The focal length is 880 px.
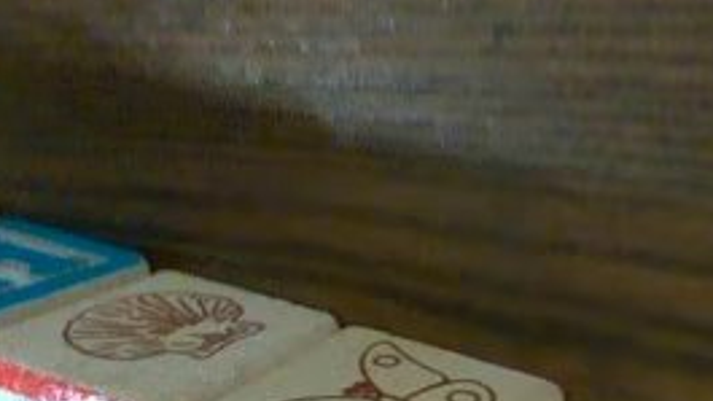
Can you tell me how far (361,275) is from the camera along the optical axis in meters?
0.11

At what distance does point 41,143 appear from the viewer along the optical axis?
0.14 metres

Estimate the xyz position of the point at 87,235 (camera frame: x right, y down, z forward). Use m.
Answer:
(-0.038, 0.006, 0.136)

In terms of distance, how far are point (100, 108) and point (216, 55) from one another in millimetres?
22

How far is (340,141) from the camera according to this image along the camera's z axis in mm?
107

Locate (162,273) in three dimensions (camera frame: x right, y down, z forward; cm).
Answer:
(-2.5, 1.0, 12.6)

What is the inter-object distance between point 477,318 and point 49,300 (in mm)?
52

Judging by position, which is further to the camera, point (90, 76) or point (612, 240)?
point (90, 76)

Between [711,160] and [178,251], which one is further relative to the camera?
[178,251]

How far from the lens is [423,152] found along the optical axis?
100 millimetres

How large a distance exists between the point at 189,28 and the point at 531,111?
1.82 inches

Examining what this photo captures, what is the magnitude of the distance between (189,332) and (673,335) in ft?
0.18

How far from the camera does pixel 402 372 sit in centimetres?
9.9

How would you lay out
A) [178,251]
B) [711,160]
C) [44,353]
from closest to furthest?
[711,160] < [44,353] < [178,251]

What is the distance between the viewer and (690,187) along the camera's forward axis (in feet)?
0.28

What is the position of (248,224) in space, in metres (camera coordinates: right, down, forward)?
(-0.013, 0.003, 0.118)

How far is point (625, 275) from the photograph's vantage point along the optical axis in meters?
0.09

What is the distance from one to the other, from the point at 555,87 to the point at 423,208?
0.071ft

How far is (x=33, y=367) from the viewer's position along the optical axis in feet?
0.33

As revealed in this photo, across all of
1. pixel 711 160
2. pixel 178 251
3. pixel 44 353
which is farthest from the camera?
pixel 178 251

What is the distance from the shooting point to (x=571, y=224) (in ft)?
0.30

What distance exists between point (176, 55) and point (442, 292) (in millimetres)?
45
